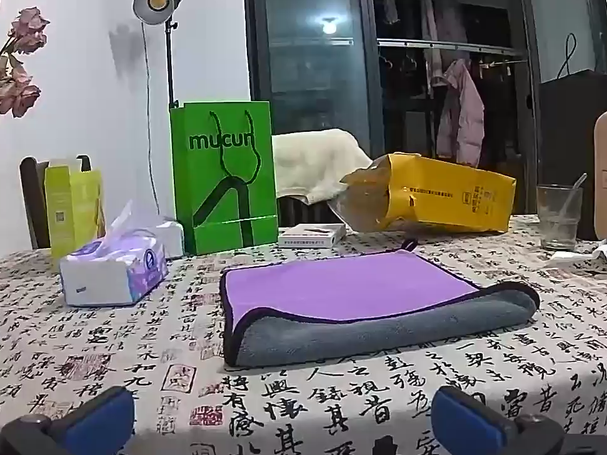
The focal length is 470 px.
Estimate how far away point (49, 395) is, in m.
0.325
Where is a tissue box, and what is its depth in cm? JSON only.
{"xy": [115, 272], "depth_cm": 52.8}
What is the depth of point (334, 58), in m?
2.309
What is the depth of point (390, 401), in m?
0.298
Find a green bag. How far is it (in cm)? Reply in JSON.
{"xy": [223, 178], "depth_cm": 81.9}
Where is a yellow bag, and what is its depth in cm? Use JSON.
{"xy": [436, 196], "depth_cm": 77.6}
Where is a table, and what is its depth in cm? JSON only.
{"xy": [349, 421], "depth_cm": 28.9}
